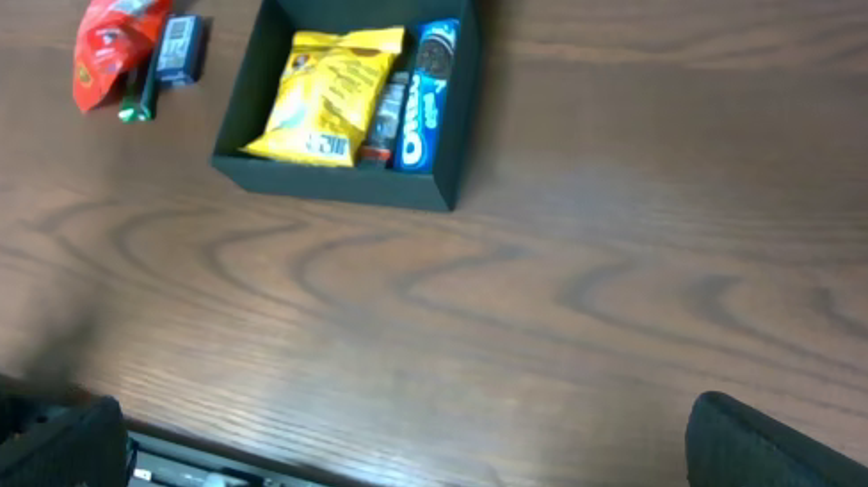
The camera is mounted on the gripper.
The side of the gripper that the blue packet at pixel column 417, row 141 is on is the right.
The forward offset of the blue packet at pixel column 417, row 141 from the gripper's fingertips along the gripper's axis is 39.3 cm.
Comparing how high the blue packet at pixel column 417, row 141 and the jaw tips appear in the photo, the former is higher.
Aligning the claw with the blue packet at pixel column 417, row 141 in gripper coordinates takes 1.3 cm to the right and 6.2 cm down.
